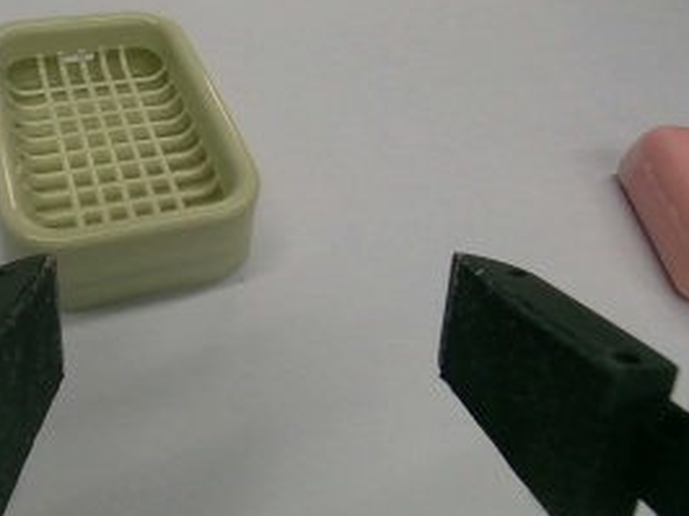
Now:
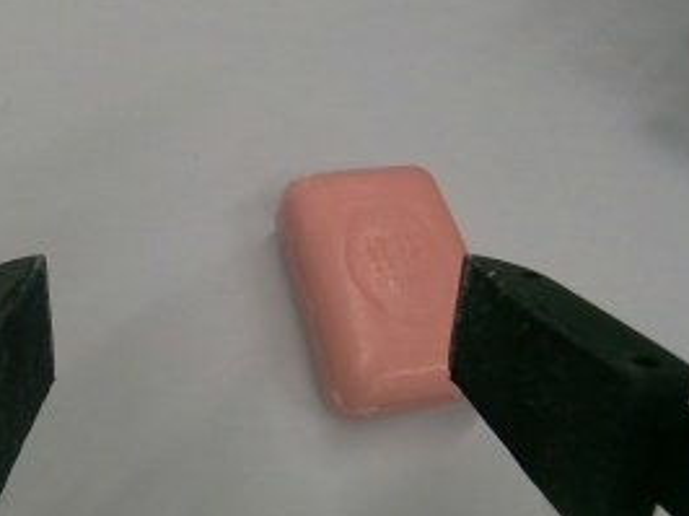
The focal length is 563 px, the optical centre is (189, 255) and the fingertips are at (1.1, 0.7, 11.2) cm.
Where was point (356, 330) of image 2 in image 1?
out of view
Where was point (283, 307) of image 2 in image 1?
[625, 224]
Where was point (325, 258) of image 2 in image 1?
out of view
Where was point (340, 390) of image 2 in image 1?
out of view
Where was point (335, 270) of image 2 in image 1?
out of view
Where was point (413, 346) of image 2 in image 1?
out of view
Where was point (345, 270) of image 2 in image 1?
out of view
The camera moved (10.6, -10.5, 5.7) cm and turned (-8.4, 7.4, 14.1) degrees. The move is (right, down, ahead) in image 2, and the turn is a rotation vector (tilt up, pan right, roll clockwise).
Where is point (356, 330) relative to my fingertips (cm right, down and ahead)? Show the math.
Match in image 1: out of view, so can't triangulate
Depth by eye: about 15.6 cm
Right of the camera = (x - centre x) * depth / focal length = (356 - 189) * 15.6 / 563 = 4.6 cm
Down from the camera = (y - centre y) * depth / focal length = (330 - 255) * 15.6 / 563 = 2.1 cm
From the fingertips = (right, down, depth) - fingertips = (4.6, 2.1, 15.6) - (1.1, 0.7, 11.2) = (3.5, 1.4, 4.4) cm
If I closed now, would that point be between the fingertips? no
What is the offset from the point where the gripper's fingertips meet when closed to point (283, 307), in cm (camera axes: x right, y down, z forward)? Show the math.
Match in image 1: (625, 224)
Lens distortion: small
Corrected for the turn = (625, 224) rotated by (8.4, -7.4, -14.1) degrees = (502, 55)
Shift in y = 55 - 307 = -252 px
Pixels from centre = 55 - 255 = -200 px
Depth = (focal length * move down - pixels from centre * move ahead) / shift = (563 * (-10.5) - (-200) * 5.7) / (-252) = (-5911.5 - (-1140)) / (-252) = -4771.5 / (-252) = 18.9 cm
Right of the camera = (x - centre x) * depth / focal length = (283 - 189) * 18.9 / 563 = 3.2 cm
Down from the camera = (y - centre y) * depth / focal length = (307 - 255) * 18.9 / 563 = 1.7 cm
From the fingertips = (right, down, depth) - fingertips = (3.2, 1.7, 18.9) - (1.1, 0.7, 11.2) = (2.1, 1.0, 7.7) cm
If I closed now, would that point be between the fingertips? no
